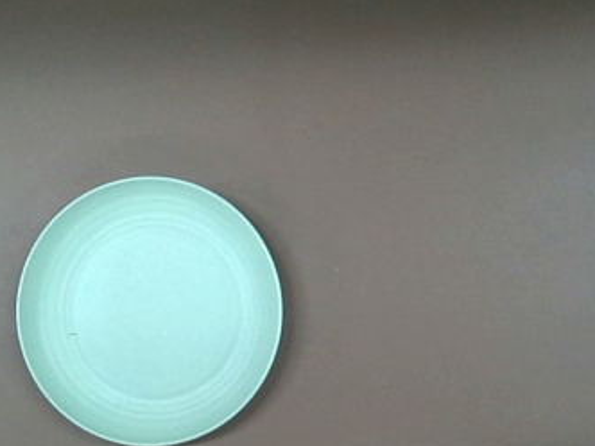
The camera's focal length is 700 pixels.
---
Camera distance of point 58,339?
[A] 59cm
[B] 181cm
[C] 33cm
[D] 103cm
[A]
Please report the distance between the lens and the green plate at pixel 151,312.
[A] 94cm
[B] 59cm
[B]
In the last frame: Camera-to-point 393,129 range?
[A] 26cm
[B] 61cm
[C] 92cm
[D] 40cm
[B]
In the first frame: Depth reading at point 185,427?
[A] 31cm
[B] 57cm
[B]
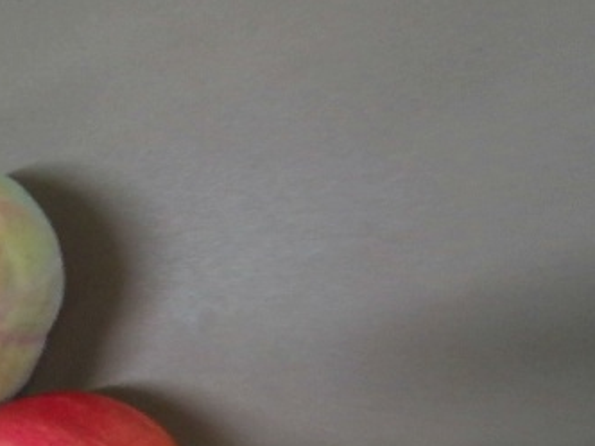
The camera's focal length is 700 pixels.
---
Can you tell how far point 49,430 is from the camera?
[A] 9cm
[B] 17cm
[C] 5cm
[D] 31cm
[B]
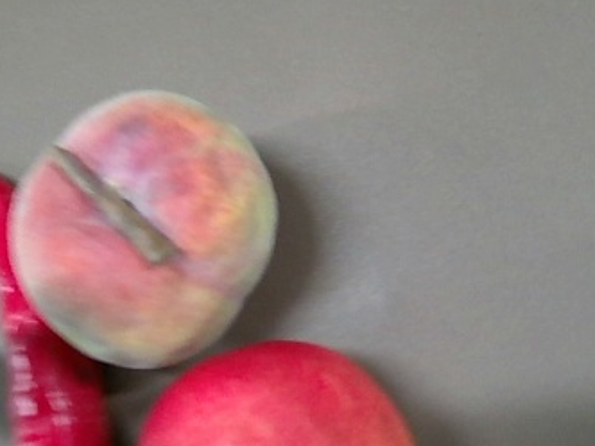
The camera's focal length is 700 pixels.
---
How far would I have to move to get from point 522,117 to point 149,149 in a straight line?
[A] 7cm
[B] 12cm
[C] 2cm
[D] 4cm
[B]
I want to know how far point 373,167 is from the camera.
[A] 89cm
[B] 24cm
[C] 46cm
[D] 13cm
[B]
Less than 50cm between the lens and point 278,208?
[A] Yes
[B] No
[A]
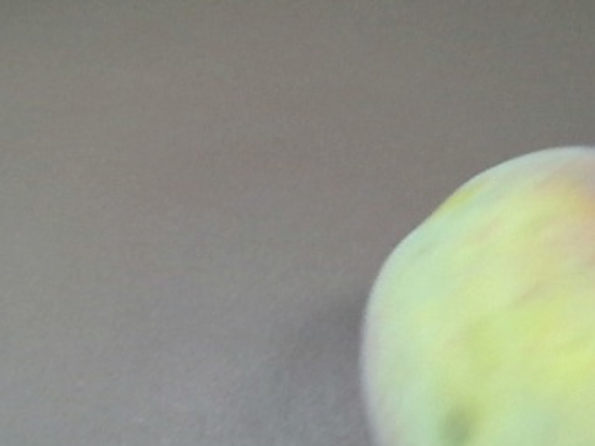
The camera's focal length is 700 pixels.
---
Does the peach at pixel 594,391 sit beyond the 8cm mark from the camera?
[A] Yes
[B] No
[A]
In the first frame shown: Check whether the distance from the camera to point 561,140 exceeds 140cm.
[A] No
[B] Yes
[A]
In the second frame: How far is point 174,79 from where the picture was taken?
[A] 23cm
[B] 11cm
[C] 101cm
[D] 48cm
[A]
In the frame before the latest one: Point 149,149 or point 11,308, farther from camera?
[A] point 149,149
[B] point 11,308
[B]
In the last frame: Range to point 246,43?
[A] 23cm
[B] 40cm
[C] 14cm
[A]
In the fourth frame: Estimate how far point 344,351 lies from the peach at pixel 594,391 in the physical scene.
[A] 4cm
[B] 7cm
[B]
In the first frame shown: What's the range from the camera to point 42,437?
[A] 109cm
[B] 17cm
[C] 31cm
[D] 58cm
[D]
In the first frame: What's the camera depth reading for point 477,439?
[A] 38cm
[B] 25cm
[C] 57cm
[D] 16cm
[C]
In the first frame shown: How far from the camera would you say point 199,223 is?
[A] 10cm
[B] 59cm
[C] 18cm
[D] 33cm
[B]
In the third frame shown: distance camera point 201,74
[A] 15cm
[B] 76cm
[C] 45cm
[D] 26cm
[D]
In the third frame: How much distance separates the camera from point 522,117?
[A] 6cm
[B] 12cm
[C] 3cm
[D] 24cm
[D]
